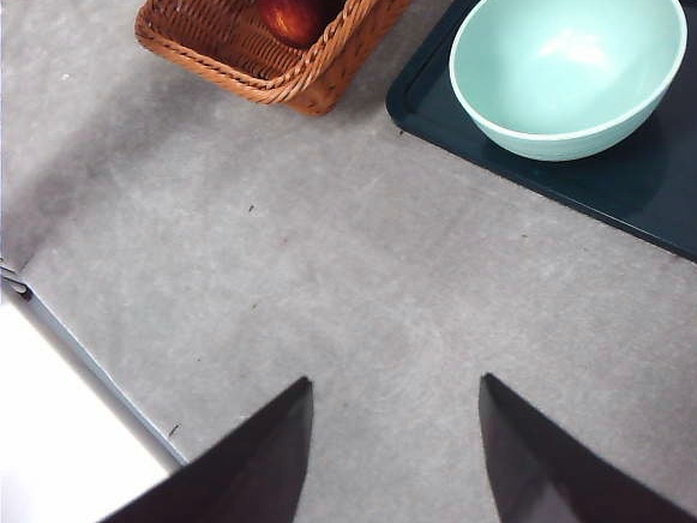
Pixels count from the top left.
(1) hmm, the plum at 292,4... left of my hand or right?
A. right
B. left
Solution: B. left
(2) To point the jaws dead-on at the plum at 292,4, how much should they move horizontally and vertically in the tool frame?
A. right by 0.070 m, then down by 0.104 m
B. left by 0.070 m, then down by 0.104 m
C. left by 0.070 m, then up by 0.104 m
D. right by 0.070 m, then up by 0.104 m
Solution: C. left by 0.070 m, then up by 0.104 m
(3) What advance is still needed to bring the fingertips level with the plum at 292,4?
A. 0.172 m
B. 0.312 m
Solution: B. 0.312 m
